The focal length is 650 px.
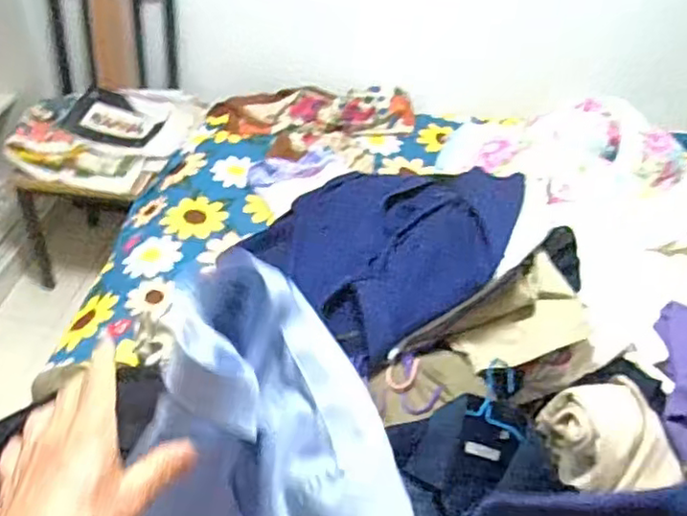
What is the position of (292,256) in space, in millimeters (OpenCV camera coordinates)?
(-89, -3, 1130)

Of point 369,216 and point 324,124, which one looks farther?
point 324,124

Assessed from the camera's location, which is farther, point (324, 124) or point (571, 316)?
point (324, 124)

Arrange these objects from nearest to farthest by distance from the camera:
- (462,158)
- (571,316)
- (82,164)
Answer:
(571,316) < (462,158) < (82,164)

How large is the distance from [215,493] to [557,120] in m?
1.363

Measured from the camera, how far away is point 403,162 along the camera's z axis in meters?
1.771

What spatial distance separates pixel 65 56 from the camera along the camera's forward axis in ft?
6.441

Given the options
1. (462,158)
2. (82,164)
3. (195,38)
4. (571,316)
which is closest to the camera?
(571,316)

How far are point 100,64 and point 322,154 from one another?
84.2 cm

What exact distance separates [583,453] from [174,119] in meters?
1.460

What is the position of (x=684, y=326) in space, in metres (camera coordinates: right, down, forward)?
(0.585, 0.118, 1.150)

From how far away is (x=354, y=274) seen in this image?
105.4 cm

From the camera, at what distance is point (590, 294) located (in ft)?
3.883

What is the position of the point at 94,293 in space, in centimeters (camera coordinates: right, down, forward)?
(-52.5, 7.6, 134.6)

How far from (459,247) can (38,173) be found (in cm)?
129.8

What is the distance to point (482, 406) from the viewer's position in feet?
3.105

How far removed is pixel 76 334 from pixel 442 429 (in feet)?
2.504

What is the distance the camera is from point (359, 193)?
119.4cm

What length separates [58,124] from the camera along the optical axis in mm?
1858

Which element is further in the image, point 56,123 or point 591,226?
point 56,123

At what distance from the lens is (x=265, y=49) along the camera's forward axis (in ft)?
8.530

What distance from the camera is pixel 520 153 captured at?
155.7 centimetres

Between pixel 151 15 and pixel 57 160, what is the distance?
51.8 cm
